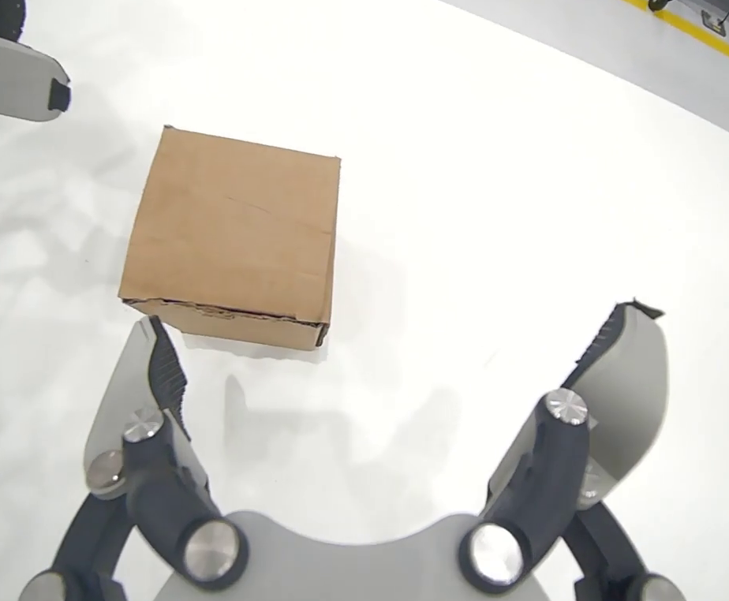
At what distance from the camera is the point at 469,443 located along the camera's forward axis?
236 mm

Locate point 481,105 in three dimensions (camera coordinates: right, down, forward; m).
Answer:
(0.092, -0.157, 0.300)

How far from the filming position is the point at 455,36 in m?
0.313

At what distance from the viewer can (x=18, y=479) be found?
192mm

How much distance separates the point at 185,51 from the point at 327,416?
0.907ft

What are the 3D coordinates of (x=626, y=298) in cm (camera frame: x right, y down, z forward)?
(19.7, -0.1, 28.2)

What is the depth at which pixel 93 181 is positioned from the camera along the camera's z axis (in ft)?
0.768

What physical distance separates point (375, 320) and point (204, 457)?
12.5 centimetres

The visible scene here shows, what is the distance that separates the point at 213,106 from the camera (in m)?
0.260

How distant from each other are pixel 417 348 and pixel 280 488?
0.115m

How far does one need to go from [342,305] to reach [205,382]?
9.2 centimetres

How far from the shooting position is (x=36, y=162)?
0.231 meters

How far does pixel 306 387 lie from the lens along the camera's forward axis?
22.7cm

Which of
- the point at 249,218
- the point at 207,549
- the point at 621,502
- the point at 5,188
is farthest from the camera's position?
the point at 621,502

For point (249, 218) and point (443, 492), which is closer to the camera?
point (249, 218)

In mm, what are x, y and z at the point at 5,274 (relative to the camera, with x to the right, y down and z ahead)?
(-212, -15, 213)

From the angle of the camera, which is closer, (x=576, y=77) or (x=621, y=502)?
(x=621, y=502)

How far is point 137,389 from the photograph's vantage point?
0.300 ft

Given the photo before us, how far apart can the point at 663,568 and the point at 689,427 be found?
0.323 feet

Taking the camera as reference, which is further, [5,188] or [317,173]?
[5,188]

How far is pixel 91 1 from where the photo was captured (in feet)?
0.870

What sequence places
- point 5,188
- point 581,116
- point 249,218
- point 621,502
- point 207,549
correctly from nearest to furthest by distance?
point 207,549 → point 249,218 → point 5,188 → point 621,502 → point 581,116

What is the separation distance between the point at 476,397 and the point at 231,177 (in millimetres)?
191
